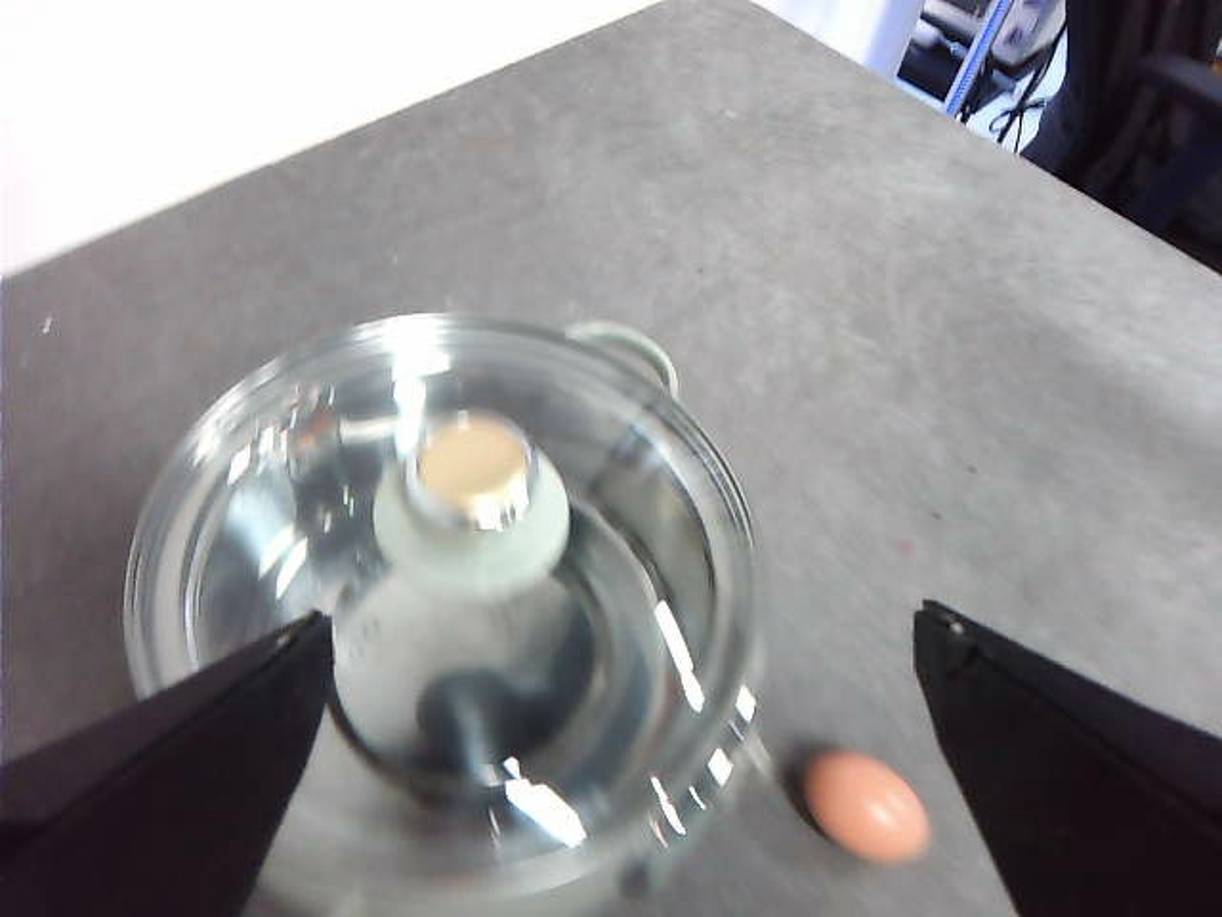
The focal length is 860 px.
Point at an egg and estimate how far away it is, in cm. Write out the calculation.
Location: (860, 801)
Edges: (833, 839), (898, 774)
Span in the image = √((898 - 833)² + (839 - 774)²) = 92 px
Actual span ≈ 4.4 cm
Distance from the camera = focal length × actual span / span in the image = 860 × 4.4 / 92 = 41.1 cm
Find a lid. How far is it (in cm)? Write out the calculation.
Location: (516, 530)
Edges: (126, 614), (751, 614)
Span in the image = 751 - 126 = 625 px
Actual span ≈ 23.4 cm
Distance from the camera = focal length × actual span / span in the image = 860 × 23.4 / 625 = 32.2 cm
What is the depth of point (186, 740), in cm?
9.3
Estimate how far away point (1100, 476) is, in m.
0.599
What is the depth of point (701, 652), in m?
0.353
